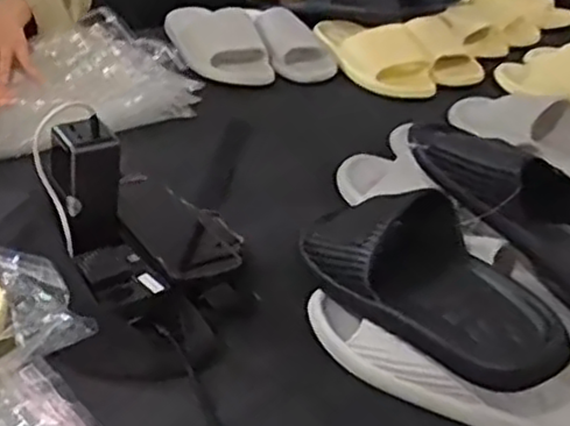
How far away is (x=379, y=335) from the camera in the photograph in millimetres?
637

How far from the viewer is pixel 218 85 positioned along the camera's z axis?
1.056 metres

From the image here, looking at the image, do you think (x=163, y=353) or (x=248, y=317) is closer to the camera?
(x=163, y=353)

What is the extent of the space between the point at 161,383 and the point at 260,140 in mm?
499

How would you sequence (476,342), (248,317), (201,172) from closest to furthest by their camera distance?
(476,342), (248,317), (201,172)

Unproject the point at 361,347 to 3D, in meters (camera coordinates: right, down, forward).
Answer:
(0.058, 0.109, 0.643)

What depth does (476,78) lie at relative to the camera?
4.029ft

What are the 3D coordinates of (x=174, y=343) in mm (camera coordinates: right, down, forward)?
(-93, 108, 615)

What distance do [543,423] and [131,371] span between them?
0.313m

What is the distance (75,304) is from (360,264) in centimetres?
24.2

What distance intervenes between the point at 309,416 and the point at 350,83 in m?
0.688

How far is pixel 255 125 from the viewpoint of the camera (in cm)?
102.6

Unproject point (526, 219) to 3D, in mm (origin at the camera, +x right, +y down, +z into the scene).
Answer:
(211, 5, 746)

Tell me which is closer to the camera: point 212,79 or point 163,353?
point 163,353

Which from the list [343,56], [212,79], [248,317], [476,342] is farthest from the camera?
[343,56]

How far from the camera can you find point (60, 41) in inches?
42.07

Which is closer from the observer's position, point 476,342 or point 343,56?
point 476,342

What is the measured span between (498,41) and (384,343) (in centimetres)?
88.5

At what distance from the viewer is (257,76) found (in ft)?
3.669

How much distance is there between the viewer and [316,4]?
1370mm

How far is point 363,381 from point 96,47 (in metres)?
0.651

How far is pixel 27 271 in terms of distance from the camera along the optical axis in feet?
2.038

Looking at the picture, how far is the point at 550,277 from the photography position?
732 mm
